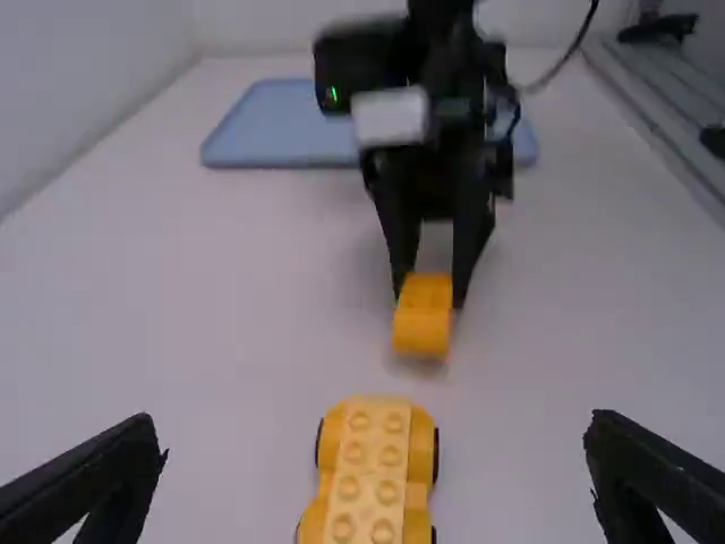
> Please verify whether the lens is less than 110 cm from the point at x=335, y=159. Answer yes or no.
yes
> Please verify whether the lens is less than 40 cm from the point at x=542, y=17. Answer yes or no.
no
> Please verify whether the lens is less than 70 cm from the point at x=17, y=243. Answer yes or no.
yes
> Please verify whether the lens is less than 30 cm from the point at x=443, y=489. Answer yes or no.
yes
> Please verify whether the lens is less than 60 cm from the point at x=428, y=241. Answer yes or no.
yes
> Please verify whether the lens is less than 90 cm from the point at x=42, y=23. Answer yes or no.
yes
